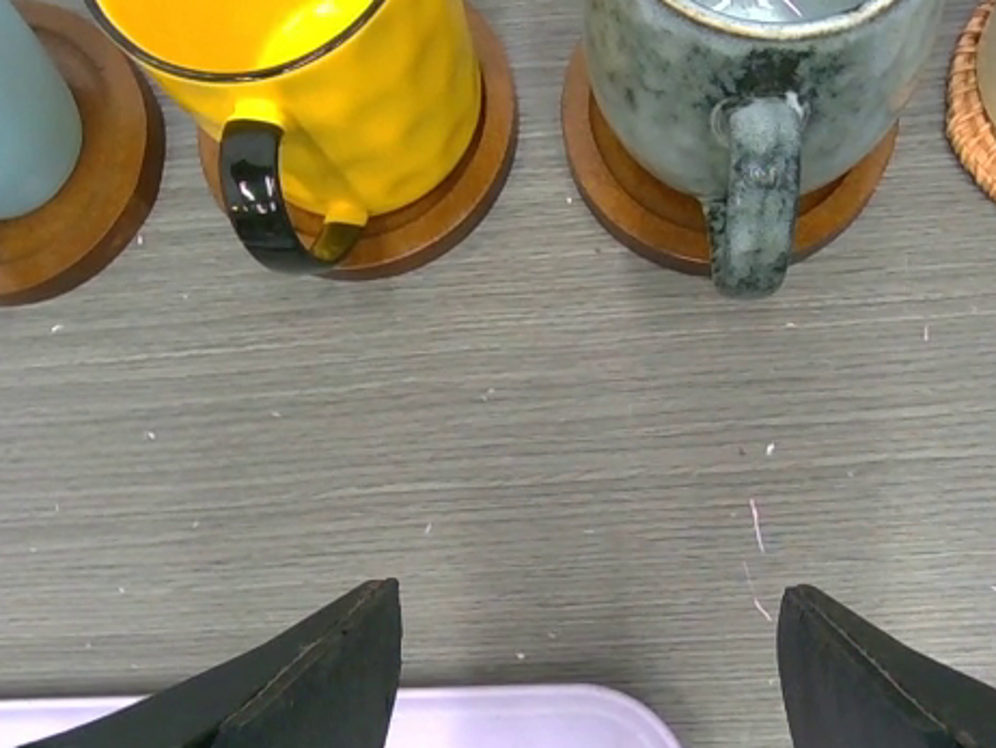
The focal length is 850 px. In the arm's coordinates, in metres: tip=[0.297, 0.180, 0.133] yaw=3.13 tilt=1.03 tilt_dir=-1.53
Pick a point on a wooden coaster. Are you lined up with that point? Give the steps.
Wooden coaster: at (29, 259)
Where the gripper would land if lowered vertically: (627, 617)
Gap right in the image ≈ -0.202 m
Gap up in the image ≈ 0.121 m
Image right, in the arm's axes = (cos(yaw), sin(yaw)) = (cos(3.13), sin(3.13)) = (-1.000, 0.012)
Image up, in the arm's axes = (-sin(yaw), cos(yaw)) = (-0.012, -1.000)
Move = gap right × image right + gap up × image up = -0.202 × (-1.000, 0.012) + 0.121 × (-0.012, -1.000) = (0.201, -0.123) m
Target = tip + move = (0.297, 0.180) + (0.201, -0.123) = (0.498, 0.057) m
Length of the move = √(0.201² + (-0.123)²) = 0.236 m
Lined up (within 0.02 m)? 0.236 ≥ 0.02, so no
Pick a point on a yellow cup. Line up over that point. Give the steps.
Yellow cup: at (335, 82)
Where the gripper would land if lowered vertically: (627, 617)
Gap right in the image ≈ -0.065 m
Gap up in the image ≈ 0.127 m
Image right, in the arm's axes = (cos(yaw), sin(yaw)) = (cos(3.13), sin(3.13)) = (-1.000, 0.012)
Image up, in the arm's axes = (-sin(yaw), cos(yaw)) = (-0.012, -1.000)
Move = gap right × image right + gap up × image up = -0.065 × (-1.000, 0.012) + 0.127 × (-0.012, -1.000) = (0.063, -0.128) m
Target = tip + move = (0.297, 0.180) + (0.063, -0.128) = (0.360, 0.052) m
Length of the move = √(0.063² + (-0.128)²) = 0.143 m
Lined up already (within 0.02 m)? 0.143 ≥ 0.02, so no
